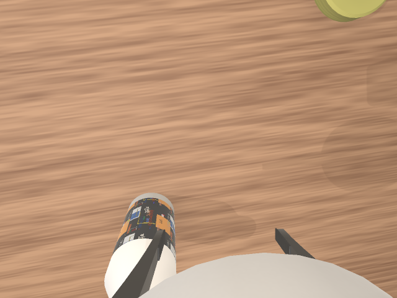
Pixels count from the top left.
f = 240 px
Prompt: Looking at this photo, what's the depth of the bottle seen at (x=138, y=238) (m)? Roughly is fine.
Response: The bottle seen at (x=138, y=238) has a depth from the camera of 0.21 metres.

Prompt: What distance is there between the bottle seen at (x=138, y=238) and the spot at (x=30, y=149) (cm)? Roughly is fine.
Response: The direct distance between the bottle seen at (x=138, y=238) and the spot at (x=30, y=149) works out to 17 centimetres.

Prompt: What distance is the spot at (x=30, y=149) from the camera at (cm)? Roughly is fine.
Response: The range from the camera to the spot at (x=30, y=149) is 28 centimetres.

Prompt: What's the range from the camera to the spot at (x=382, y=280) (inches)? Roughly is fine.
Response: The estimated depth of the spot at (x=382, y=280) from the camera is 15 inches.

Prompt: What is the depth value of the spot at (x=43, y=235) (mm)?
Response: In this image, the depth of the spot at (x=43, y=235) is roughly 304 millimetres.

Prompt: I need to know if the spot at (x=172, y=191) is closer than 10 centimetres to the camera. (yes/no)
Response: No

